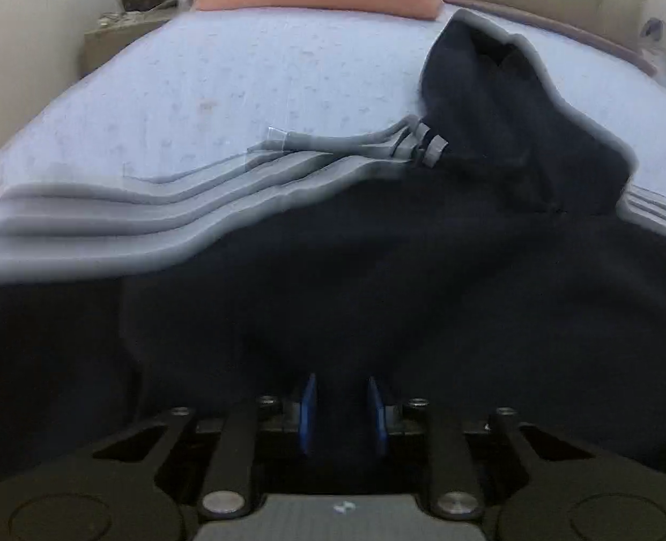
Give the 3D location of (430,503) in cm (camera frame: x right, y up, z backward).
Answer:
(1.7, -4.0, -6.0)

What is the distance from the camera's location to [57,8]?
986 millimetres

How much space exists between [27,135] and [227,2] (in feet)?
1.962

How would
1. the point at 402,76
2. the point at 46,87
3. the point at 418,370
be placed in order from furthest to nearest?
the point at 46,87, the point at 402,76, the point at 418,370

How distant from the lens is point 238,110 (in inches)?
11.64

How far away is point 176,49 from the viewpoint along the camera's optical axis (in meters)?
0.420

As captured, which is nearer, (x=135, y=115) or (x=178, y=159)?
(x=178, y=159)

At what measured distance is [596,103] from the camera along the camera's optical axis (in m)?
0.451

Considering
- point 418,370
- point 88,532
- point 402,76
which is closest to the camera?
point 88,532

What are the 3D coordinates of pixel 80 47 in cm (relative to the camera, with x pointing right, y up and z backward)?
(-103.5, 91.8, -121.0)

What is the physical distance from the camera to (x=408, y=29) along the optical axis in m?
0.549

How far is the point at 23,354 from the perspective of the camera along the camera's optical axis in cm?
12.7

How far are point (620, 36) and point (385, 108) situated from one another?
188.0cm

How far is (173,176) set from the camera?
228 millimetres

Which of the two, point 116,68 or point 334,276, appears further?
point 116,68

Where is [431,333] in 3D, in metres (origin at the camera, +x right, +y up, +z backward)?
(0.036, -0.023, -0.144)

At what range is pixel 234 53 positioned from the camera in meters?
0.405

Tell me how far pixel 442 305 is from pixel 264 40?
1.463 ft

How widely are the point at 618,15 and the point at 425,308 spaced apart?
205.1cm

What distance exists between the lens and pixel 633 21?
121.6 centimetres

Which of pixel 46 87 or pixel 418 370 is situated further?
pixel 46 87

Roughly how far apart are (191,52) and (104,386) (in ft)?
1.387

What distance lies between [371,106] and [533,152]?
5.40 inches
